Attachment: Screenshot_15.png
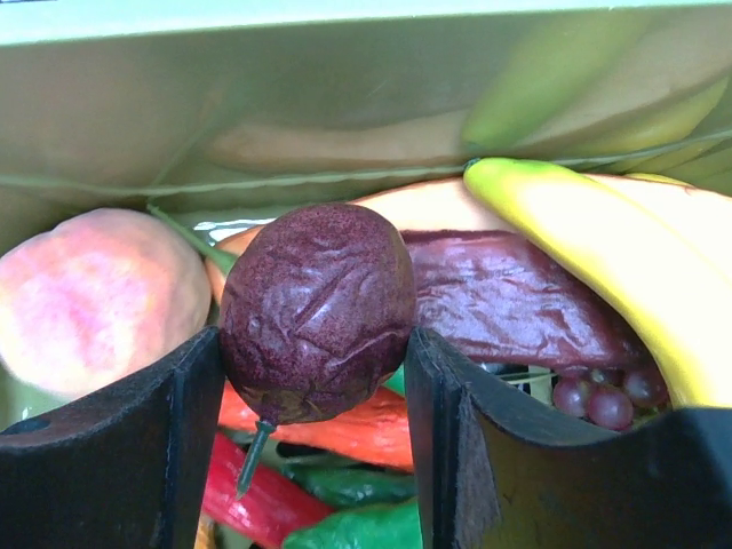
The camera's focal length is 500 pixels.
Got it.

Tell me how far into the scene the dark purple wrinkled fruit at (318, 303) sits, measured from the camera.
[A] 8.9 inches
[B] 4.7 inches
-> B
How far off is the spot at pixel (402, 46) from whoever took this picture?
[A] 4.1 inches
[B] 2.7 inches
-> A
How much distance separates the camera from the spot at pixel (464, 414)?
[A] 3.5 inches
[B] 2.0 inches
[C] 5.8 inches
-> A
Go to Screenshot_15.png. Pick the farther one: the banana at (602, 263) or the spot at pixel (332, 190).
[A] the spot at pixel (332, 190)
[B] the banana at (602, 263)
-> A
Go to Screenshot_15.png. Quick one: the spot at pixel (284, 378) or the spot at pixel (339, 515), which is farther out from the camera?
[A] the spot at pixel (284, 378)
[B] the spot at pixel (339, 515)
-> B
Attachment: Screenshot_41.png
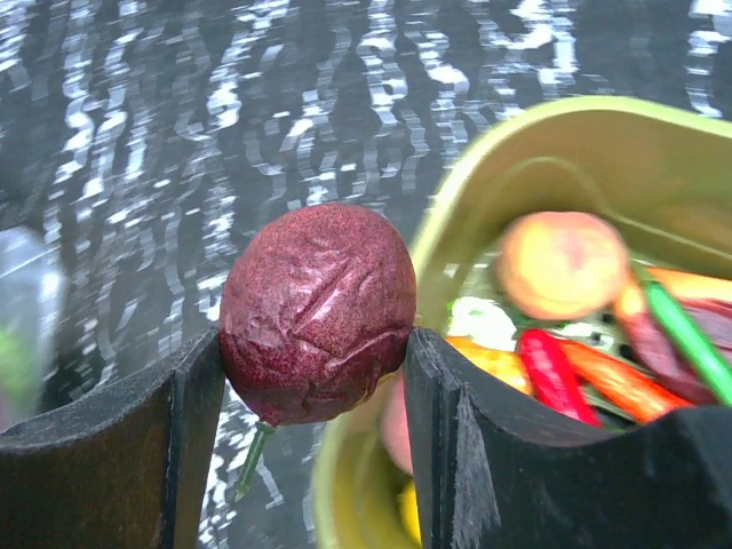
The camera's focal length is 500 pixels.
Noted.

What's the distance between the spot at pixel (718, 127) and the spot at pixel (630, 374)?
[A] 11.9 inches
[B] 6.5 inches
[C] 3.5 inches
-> B
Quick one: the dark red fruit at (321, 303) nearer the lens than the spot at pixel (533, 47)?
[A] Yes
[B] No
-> A
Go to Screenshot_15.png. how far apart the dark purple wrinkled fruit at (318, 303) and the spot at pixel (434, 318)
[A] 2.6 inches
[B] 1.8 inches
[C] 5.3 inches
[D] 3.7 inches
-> D
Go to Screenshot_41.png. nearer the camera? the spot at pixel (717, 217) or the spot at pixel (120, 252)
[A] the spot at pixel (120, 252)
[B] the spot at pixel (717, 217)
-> B
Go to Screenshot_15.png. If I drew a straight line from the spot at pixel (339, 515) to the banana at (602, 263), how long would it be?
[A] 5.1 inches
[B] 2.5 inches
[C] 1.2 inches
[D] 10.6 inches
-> A
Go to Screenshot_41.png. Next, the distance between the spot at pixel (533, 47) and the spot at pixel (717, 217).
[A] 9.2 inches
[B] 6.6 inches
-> A
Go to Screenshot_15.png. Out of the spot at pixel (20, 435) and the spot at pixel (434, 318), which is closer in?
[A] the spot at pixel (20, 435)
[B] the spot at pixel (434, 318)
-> A
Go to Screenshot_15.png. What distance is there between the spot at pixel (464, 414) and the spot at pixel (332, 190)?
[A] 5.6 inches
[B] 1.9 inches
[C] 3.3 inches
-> A
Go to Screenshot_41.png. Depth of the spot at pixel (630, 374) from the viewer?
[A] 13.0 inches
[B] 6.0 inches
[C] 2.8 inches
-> A
